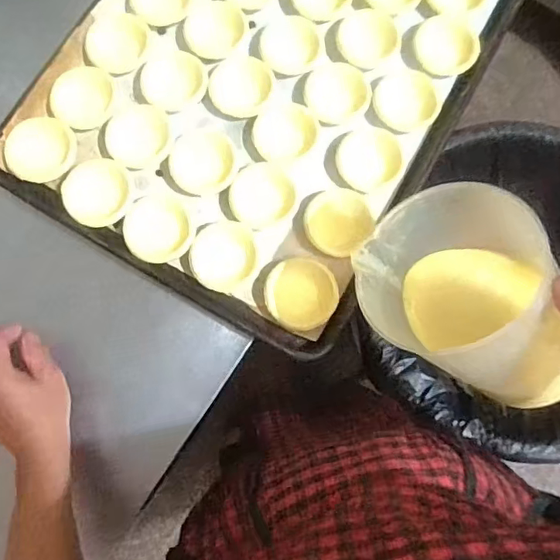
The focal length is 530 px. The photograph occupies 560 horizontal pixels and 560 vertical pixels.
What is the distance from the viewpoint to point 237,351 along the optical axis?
20.56 inches

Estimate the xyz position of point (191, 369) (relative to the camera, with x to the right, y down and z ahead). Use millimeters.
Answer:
(-89, 87, 538)

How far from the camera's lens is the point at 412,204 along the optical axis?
0.43 m

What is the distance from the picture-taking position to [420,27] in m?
0.59

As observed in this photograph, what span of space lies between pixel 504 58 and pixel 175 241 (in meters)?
1.30

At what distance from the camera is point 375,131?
0.54 metres

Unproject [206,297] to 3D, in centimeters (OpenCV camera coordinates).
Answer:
(-7.3, 1.5, 52.9)

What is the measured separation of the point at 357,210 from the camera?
0.53 m

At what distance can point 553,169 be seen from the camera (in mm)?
890

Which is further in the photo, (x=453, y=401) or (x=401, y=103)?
(x=453, y=401)

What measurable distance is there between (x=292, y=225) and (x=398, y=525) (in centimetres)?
31.3

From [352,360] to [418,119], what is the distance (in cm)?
32.6

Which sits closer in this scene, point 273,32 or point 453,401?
point 273,32

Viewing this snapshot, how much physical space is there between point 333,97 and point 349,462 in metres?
0.36

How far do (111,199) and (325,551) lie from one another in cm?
38.9

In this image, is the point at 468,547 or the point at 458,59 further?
the point at 458,59

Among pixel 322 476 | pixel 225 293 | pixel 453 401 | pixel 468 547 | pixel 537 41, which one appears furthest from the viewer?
pixel 537 41

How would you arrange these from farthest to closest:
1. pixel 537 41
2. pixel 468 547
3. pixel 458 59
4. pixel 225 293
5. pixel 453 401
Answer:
pixel 537 41 → pixel 453 401 → pixel 458 59 → pixel 225 293 → pixel 468 547

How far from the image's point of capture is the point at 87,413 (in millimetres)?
545

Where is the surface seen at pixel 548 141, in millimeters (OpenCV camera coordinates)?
(442, -232, 867)

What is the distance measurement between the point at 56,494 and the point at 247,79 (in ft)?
1.43

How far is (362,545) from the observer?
276 millimetres

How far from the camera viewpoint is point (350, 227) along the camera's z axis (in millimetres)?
523
